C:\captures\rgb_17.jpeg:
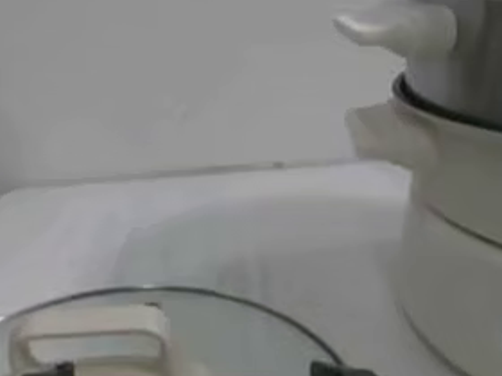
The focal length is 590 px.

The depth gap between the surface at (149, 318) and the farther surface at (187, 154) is 40.8 centimetres.
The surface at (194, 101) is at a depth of 67.8 centimetres.
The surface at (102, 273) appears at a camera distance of 47.9 centimetres.
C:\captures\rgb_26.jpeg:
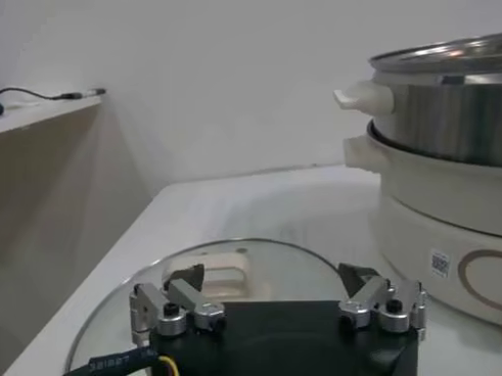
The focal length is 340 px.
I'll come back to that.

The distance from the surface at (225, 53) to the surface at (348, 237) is 41.9 centimetres.
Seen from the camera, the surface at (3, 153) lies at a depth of 75.3 centimetres.
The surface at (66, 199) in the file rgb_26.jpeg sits 78.6 centimetres from the camera.
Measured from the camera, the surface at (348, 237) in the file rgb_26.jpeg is 44.5 centimetres away.
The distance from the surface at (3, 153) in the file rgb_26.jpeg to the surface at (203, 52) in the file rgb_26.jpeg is 51.0 centimetres.
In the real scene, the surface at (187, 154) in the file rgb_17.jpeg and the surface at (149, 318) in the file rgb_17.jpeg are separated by 42.2 centimetres, point to point.
